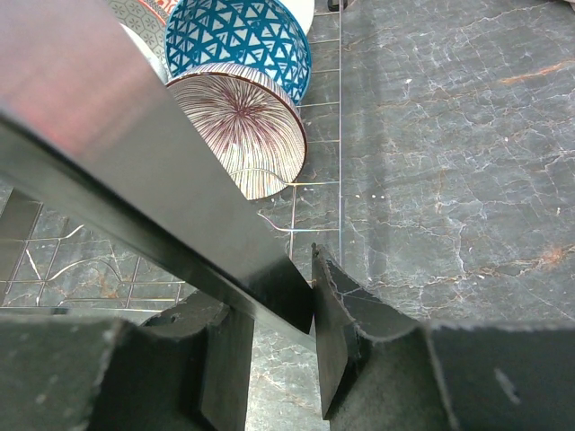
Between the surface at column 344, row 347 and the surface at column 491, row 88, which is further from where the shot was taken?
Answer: surface at column 491, row 88
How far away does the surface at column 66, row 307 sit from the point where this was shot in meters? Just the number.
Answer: 0.324
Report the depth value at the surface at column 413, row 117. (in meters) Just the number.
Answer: 0.324
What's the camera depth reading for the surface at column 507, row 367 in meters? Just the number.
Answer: 0.032
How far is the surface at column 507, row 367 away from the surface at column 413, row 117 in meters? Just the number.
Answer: 0.326
